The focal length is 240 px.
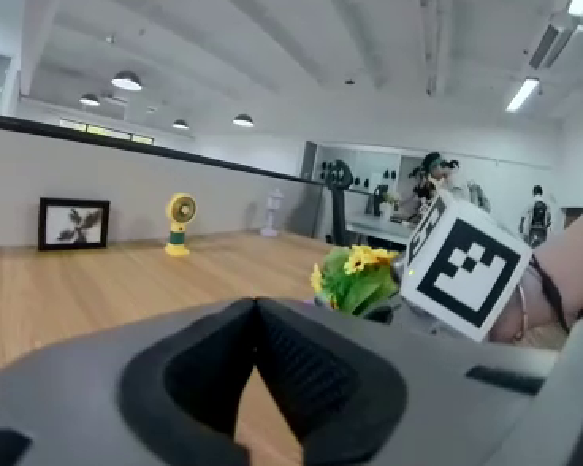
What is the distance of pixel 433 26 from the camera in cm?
242.6

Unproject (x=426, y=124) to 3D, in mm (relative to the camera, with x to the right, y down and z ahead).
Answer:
(3093, -2255, 4698)

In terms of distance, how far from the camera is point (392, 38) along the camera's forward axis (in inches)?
121.61

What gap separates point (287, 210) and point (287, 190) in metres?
0.103

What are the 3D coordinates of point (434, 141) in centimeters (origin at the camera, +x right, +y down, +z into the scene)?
(321.7, -185.0, 471.5)

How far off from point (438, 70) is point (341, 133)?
264.3 cm

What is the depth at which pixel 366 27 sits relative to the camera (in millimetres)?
2945

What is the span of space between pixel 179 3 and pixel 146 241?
4.180 meters

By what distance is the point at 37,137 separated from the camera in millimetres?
277

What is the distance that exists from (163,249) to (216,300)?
0.812 ft

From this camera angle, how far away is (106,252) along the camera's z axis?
43.6 cm

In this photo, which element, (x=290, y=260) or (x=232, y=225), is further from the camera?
(x=232, y=225)

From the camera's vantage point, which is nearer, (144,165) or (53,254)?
(53,254)

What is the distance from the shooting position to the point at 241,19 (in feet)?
9.499

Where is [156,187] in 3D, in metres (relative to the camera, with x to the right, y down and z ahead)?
(-0.358, -0.111, 0.560)

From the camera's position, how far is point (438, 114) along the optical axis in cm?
454.5

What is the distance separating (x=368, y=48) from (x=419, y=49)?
0.905 metres

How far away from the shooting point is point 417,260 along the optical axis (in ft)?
0.505

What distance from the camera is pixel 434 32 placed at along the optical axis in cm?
255.2

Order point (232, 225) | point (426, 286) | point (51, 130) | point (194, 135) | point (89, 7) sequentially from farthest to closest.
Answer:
1. point (194, 135)
2. point (89, 7)
3. point (232, 225)
4. point (51, 130)
5. point (426, 286)

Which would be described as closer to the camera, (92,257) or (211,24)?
(92,257)

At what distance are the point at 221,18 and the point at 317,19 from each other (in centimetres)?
163.0

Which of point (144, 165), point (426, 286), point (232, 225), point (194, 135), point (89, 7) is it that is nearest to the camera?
point (426, 286)
